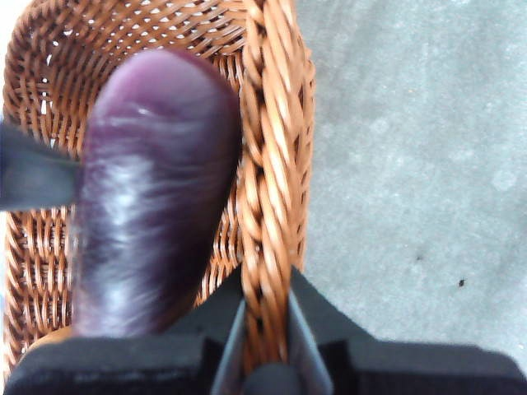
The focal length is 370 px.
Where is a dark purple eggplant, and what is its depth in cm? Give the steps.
Pixel: (163, 140)
Opposite edges: (79, 186), (223, 205)
Span in pixels = √((223 - 79)² + (205 - 186)²) = 145 px
Real span ≈ 4.4 cm
Depth = focal length × real span / span in pixels = 370 × 4.4 / 145 = 11.2 cm
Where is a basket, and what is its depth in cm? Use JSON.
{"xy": [68, 44], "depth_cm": 20.0}
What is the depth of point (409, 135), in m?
0.226
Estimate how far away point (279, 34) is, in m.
0.099
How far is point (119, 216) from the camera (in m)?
0.106
